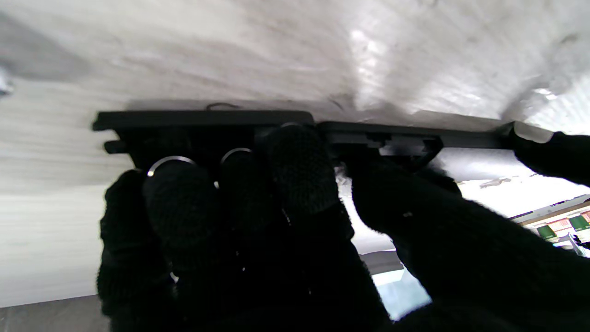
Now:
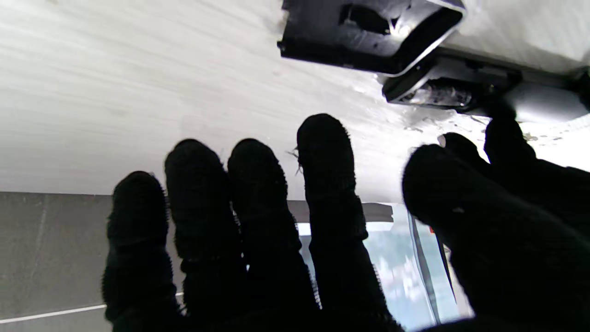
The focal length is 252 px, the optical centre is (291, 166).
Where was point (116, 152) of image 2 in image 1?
[51, 269]
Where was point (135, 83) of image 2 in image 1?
[19, 222]
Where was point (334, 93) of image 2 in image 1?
hidden
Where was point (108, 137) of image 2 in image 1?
[31, 260]
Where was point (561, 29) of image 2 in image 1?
[453, 102]
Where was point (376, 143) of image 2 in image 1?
hidden
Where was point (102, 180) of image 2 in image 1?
[58, 289]
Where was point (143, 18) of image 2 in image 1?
out of view
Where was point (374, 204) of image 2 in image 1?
[380, 253]
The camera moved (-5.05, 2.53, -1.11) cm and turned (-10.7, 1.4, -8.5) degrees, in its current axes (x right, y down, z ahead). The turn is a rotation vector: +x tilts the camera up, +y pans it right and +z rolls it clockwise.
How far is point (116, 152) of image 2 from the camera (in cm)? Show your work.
Match in image 1: (51, 269)
Lens distortion: small
Without the rotation = (51, 269) rotated by (10.7, -1.4, 8.5) degrees = (41, 184)
Disparity in x = 41 - 116 = -75 px
Pixels from centre = 41 - 291 = -250 px
Depth = (focal length · move right - pixels from centre · move ahead) / disparity = (252 · (-5.05) - (-250) · (-1.11)) / (-75) = (-1272.6 - 277.5) / (-75) = -1550.1 / (-75) = 20.7 cm
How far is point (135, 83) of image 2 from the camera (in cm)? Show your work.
Match in image 1: (19, 222)
Lens distortion: too large to triangulate
Depth by eye ≈ 11.8 cm
